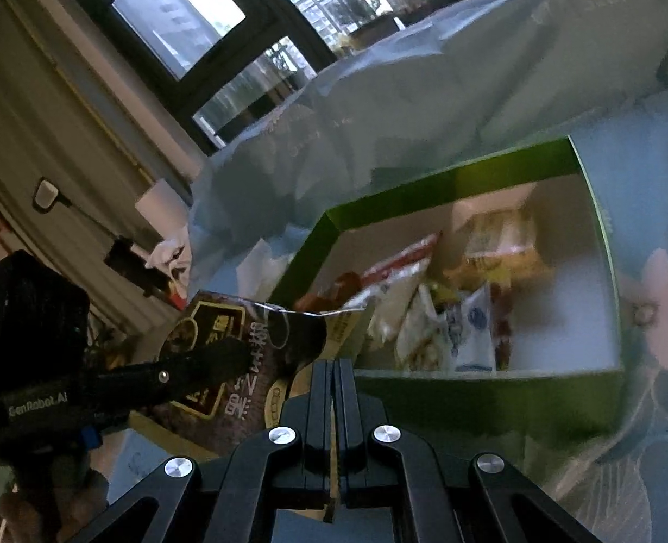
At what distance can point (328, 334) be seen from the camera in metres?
0.166

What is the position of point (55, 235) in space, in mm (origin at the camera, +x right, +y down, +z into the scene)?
(-1788, -251, 1593)

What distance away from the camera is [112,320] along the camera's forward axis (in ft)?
6.833

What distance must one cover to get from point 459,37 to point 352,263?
37.5 centimetres

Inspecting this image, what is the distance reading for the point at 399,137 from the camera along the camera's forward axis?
0.489 metres

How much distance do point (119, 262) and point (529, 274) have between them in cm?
147.5

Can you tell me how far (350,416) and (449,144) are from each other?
0.463m

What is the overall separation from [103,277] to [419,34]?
2149 millimetres

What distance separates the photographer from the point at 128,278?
4.131 ft

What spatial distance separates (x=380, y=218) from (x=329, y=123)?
0.274m

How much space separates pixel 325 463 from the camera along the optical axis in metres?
0.072

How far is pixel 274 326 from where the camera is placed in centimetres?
15.2

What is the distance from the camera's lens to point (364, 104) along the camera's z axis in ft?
1.635

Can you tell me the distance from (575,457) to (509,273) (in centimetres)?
12.2

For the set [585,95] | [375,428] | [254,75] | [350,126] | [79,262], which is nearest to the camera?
[375,428]

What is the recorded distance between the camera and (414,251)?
258 millimetres

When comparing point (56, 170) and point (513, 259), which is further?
point (56, 170)

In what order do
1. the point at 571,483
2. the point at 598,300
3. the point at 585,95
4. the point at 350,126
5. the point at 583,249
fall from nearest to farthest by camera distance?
the point at 571,483
the point at 598,300
the point at 583,249
the point at 585,95
the point at 350,126

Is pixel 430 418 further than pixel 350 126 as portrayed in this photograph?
No

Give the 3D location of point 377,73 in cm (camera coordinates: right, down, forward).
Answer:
(7.1, -31.9, 46.9)

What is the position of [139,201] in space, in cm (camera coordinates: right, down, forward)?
(-72.4, -26.5, 108.5)

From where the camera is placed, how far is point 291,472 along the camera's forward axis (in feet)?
0.225
